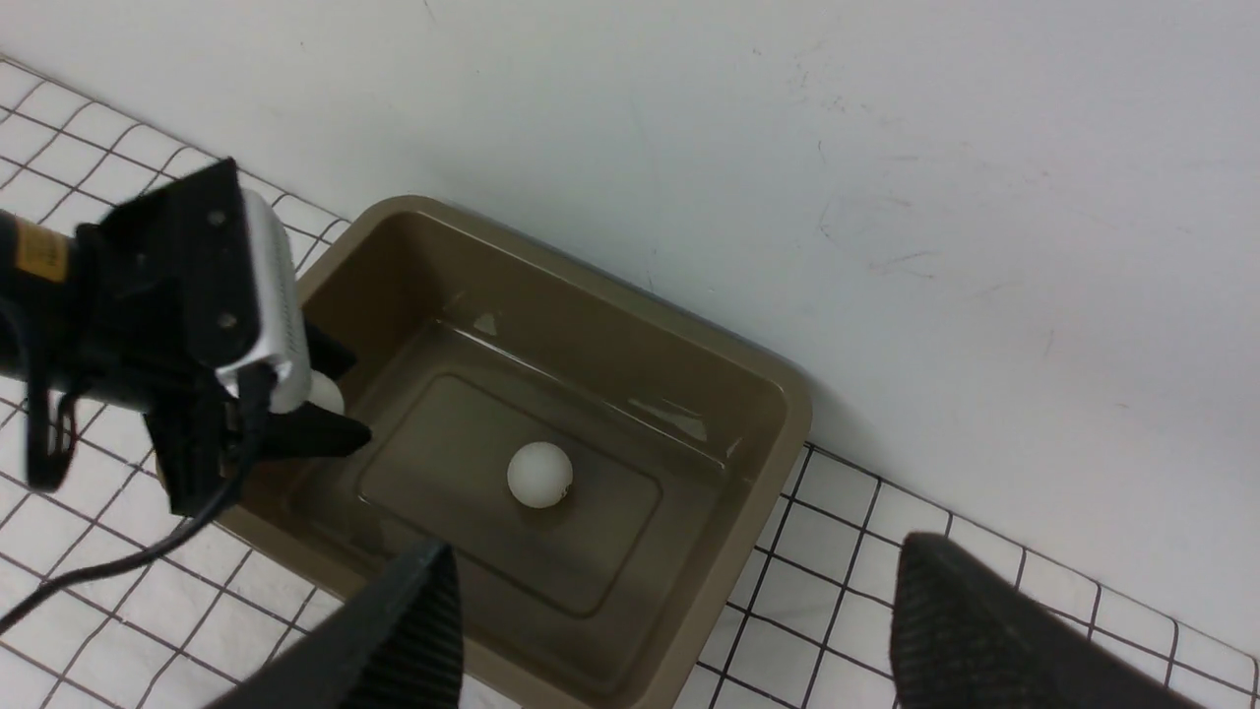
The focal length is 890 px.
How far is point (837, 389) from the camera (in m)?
0.540
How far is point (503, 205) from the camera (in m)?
0.559
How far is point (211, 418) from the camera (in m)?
0.366
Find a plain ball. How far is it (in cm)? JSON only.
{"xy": [539, 469], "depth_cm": 54.9}
